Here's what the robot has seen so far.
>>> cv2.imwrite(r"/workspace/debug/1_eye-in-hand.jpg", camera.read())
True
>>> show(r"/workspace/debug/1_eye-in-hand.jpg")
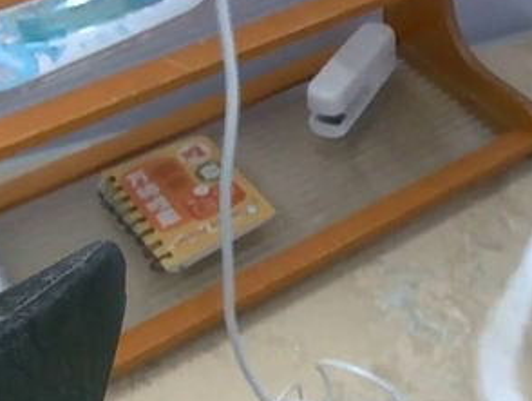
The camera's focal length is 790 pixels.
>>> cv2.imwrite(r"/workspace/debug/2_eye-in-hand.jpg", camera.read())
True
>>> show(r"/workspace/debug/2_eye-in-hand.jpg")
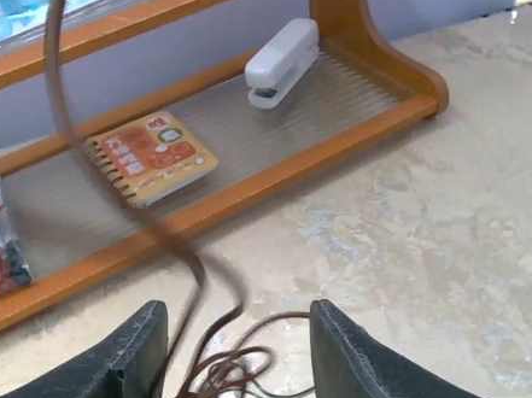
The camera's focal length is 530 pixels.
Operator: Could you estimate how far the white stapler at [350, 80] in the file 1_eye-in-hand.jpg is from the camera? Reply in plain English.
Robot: 56.6 cm, roughly.
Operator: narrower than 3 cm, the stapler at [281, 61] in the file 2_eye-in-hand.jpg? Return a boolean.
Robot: false
